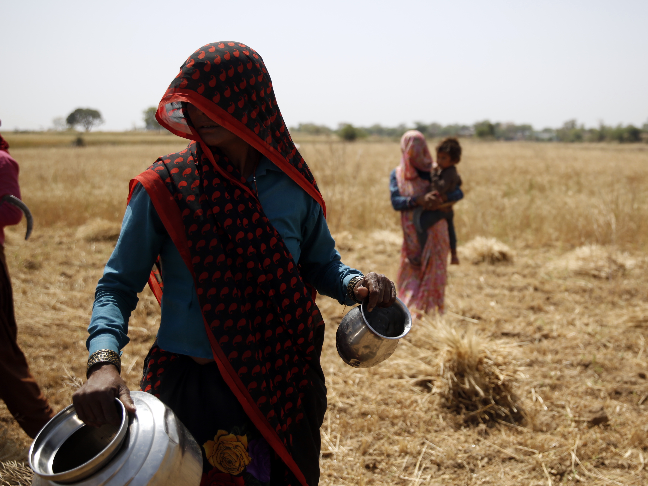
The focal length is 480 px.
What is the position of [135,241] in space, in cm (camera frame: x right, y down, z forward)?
(-50, 0, 127)

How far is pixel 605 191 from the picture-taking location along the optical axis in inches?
358

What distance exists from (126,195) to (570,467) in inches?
425

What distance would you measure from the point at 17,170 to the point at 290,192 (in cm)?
208

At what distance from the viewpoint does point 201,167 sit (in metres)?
1.34

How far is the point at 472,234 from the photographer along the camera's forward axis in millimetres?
7795

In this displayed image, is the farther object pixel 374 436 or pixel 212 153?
pixel 374 436

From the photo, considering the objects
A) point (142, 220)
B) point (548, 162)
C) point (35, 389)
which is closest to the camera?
point (142, 220)

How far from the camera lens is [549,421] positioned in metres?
3.03

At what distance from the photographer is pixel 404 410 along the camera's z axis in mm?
3193

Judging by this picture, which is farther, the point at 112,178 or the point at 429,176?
the point at 112,178

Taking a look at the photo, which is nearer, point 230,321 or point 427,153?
point 230,321

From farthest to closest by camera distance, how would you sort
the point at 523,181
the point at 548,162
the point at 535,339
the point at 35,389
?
the point at 548,162
the point at 523,181
the point at 535,339
the point at 35,389

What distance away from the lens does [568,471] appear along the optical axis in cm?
264

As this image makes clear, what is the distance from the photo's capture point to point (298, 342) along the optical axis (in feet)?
4.71

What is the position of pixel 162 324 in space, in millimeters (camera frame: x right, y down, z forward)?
(-451, 229, 1341)

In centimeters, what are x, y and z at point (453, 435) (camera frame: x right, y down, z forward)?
(80, 118, 295)

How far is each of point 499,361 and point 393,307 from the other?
81.5 inches

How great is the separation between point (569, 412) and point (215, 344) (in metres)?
2.75

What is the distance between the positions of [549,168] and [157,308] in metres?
15.3

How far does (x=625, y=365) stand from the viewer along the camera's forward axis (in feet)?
12.3

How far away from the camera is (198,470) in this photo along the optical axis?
44.6 inches

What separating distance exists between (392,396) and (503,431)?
756mm
